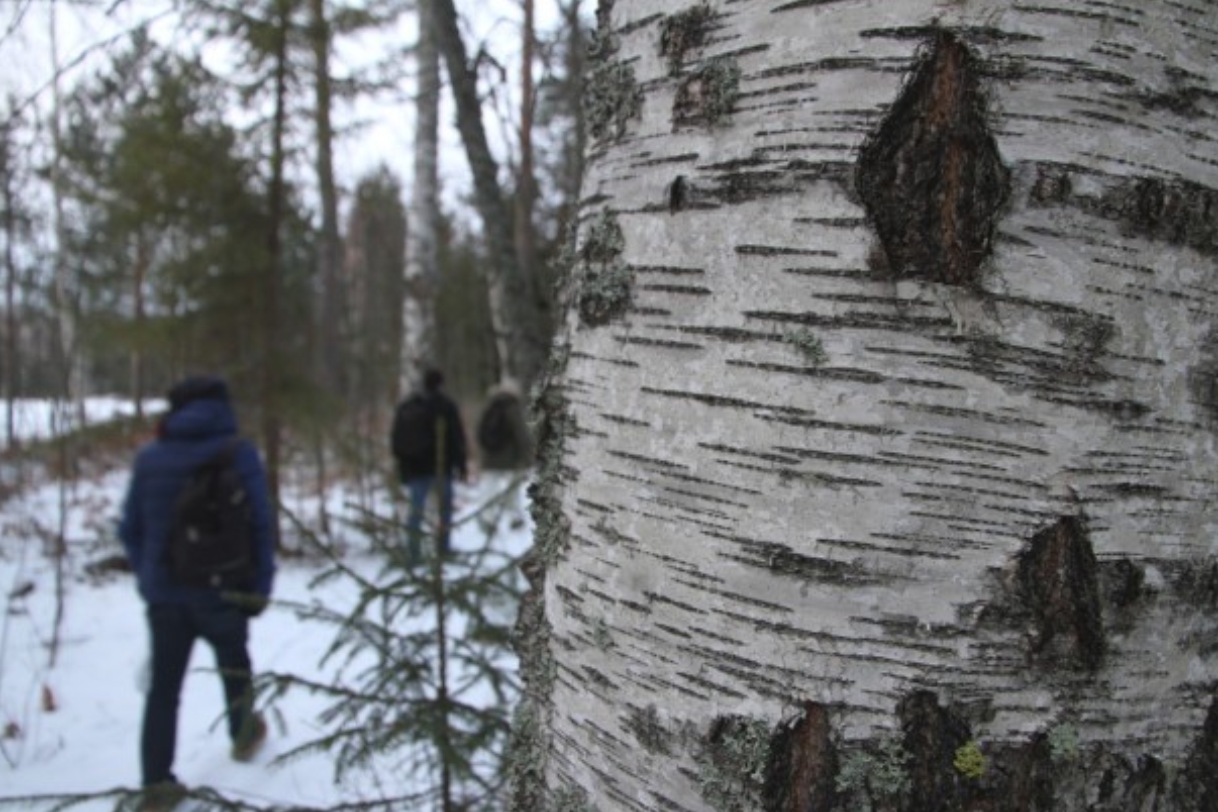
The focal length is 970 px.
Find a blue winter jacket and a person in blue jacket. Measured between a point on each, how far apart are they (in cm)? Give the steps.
Blue winter jacket: pixel (164, 487), depth ≈ 371.7 cm
Person in blue jacket: pixel (188, 602), depth ≈ 374.4 cm
Difference in the image plane ≈ 45.3 cm
Depth difference = 374.4 − 371.7 = 2.7 cm
Distance = √(difference in the image plane² + depth difference²) = √(45.3² + 2.7²) = 45.4 cm
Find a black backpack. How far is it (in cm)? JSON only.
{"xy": [213, 526], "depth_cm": 373.3}
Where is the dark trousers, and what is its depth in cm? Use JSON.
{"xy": [174, 667], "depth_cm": 379.2}
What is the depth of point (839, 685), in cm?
125.2
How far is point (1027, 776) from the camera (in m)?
1.252
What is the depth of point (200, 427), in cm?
376.3
